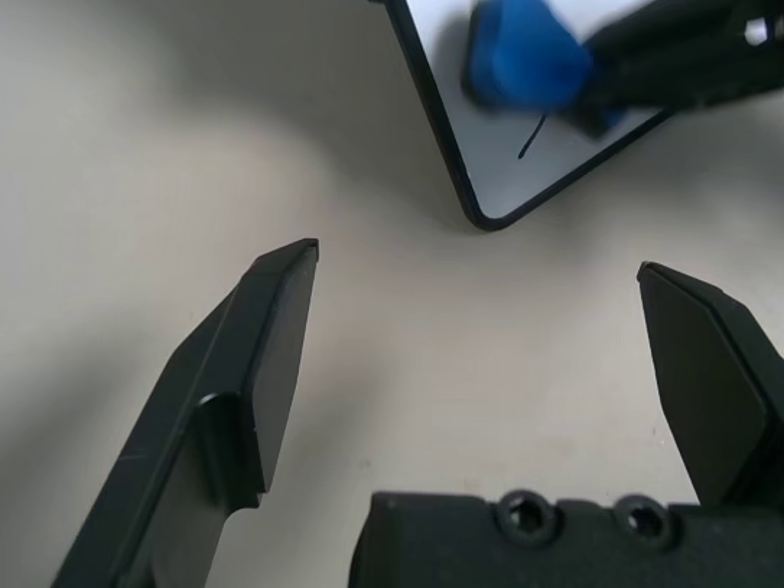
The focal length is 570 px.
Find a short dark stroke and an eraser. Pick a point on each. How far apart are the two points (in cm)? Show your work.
Short dark stroke: pixel (532, 142), depth ≈ 19.9 cm
Eraser: pixel (526, 51), depth ≈ 17.7 cm
Offset across the image ≈ 2.5 cm
Depth offset = 19.9 − 17.7 = 2.2 cm
Distance = √(offset across the image² + depth offset²) = √(2.5² + 2.2²) = 3.3 cm
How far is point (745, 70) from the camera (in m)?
0.176
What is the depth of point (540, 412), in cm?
19.7
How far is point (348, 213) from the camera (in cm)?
20.6
